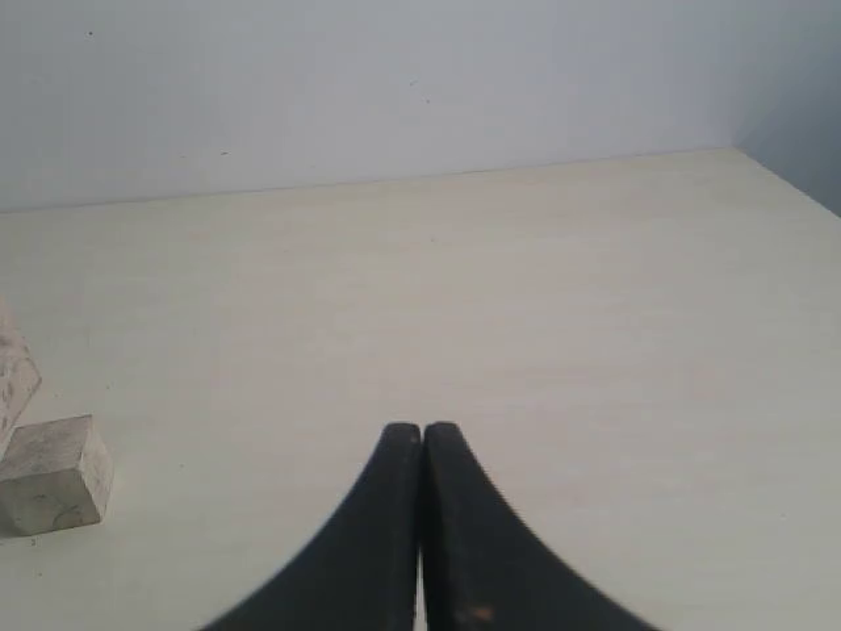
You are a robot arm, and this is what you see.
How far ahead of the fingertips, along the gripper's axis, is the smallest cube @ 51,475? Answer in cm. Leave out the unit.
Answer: 15.9
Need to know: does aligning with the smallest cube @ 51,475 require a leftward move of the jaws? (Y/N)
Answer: Y
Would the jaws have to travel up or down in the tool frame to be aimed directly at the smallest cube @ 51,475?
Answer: down
